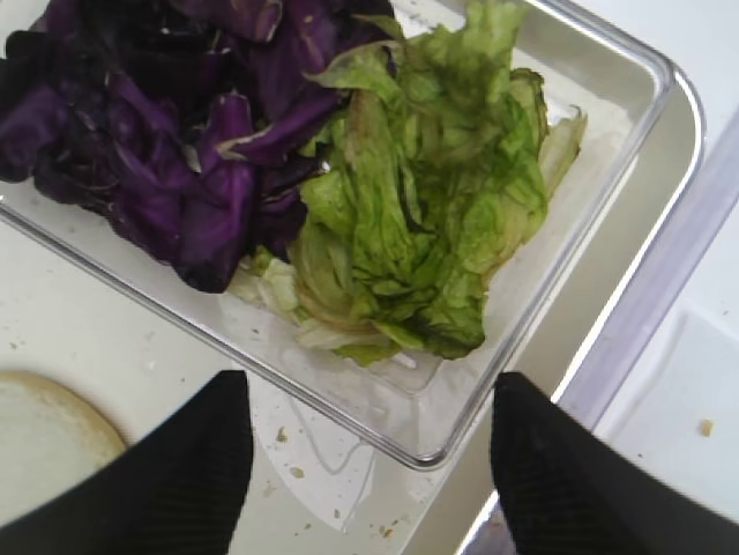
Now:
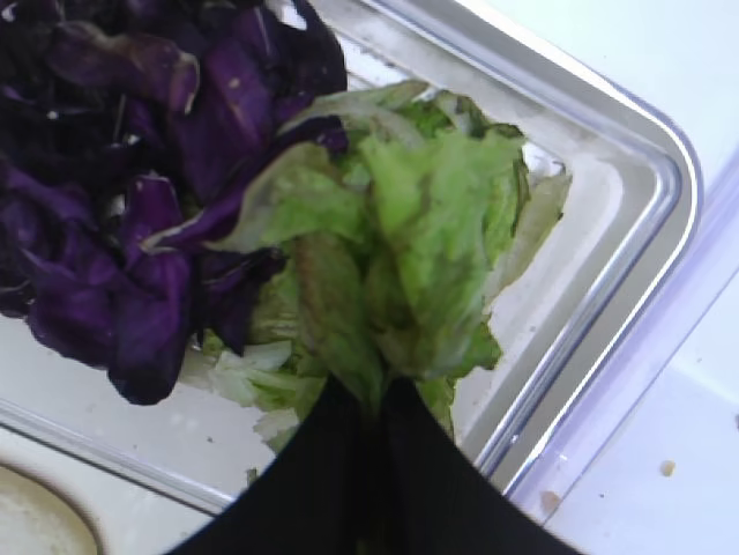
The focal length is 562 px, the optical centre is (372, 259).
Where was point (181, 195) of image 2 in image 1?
[254, 115]
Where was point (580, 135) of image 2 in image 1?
[595, 90]
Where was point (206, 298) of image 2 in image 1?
[262, 215]
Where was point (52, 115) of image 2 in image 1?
[164, 30]
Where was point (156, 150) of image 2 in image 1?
[240, 69]
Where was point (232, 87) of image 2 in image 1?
[306, 22]
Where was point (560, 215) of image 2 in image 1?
[578, 150]
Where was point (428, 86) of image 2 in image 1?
hidden
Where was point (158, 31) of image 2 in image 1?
out of view
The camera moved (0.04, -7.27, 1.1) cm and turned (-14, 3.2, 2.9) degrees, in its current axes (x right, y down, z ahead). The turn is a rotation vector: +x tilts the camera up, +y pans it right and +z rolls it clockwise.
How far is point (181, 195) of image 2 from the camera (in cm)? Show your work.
Match in image 1: (254, 115)
Lens distortion: small
With the camera's turn undone = (254, 115) rotated by (14, -3.2, -2.9) degrees = (195, -40)
Disparity in y = -40 - 195 = -235 px
Pixels from centre = -40 - 259 = -299 px
Depth = (focal length * move down - pixels from centre * move ahead) / disparity = (562 * (-7.27) - (-299) * 1.1) / (-235) = (-4085.74 - (-328.9)) / (-235) = -3756.84 / (-235) = 16.0 cm
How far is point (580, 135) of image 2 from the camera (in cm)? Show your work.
Match in image 1: (595, 90)
Lens distortion: small
With the camera's turn undone = (595, 90) rotated by (14, -3.2, -2.9) degrees = (569, -81)
Disparity in y = -81 - 135 = -216 px
Pixels from centre = -81 - 259 = -340 px
Depth = (focal length * move down - pixels from centre * move ahead) / disparity = (562 * (-7.27) - (-340) * 1.1) / (-216) = (-4085.74 - (-374)) / (-216) = -3711.74 / (-216) = 17.2 cm
